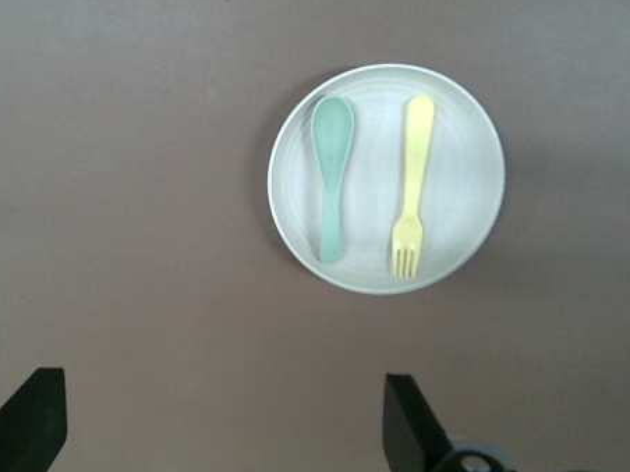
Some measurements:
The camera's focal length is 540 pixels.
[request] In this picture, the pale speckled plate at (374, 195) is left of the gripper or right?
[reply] Right
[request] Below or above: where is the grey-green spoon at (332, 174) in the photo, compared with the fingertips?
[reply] Above
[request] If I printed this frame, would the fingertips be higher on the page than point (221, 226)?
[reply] No
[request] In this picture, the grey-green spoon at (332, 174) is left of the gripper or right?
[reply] Right
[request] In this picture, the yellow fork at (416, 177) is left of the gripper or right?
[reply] Right
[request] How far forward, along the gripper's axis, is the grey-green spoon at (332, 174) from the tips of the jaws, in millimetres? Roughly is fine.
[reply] About 314 millimetres
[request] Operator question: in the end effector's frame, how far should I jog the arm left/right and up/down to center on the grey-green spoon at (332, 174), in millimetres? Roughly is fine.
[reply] Right 73 millimetres / up 57 millimetres
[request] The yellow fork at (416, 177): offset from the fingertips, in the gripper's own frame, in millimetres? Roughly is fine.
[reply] Right 147 millimetres / up 54 millimetres / forward 314 millimetres
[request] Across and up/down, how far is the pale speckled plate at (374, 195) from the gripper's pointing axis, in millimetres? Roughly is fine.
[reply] Right 113 millimetres / up 37 millimetres
